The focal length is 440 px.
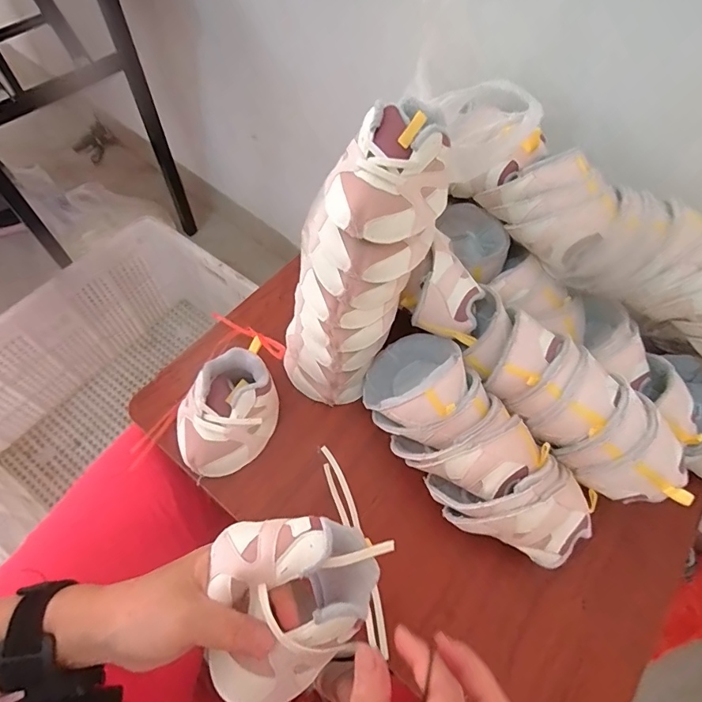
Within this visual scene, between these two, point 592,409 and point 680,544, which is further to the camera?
point 680,544

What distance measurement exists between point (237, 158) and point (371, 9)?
544 mm

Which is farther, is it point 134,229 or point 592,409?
point 134,229

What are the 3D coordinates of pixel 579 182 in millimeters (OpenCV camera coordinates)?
(246, -182, 475)

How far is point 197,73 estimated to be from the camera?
1.085 meters

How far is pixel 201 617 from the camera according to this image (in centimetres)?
26.0

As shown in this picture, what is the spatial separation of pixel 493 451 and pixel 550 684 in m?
0.214

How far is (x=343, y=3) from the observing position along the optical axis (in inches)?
43.65

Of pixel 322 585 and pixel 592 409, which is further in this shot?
pixel 592 409

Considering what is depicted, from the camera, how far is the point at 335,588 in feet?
1.037

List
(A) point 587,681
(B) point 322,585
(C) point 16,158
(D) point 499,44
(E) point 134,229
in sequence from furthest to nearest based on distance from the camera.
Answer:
(C) point 16,158
(E) point 134,229
(D) point 499,44
(A) point 587,681
(B) point 322,585

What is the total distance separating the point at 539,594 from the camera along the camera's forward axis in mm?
436

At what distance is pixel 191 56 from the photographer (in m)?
1.034

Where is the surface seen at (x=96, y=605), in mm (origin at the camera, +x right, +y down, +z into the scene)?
(-157, 158, 273)

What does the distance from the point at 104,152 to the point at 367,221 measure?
1.507 metres

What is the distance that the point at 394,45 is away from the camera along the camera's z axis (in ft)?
4.084

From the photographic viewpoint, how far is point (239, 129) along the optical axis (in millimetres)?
1288

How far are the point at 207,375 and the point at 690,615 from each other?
886 millimetres

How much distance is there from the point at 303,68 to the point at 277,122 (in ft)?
0.549

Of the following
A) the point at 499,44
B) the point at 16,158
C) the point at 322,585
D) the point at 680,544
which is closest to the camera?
the point at 322,585

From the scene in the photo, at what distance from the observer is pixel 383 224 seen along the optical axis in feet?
1.221

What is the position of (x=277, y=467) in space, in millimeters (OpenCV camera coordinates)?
(-82, 129, 488)

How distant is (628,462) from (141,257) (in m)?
0.965
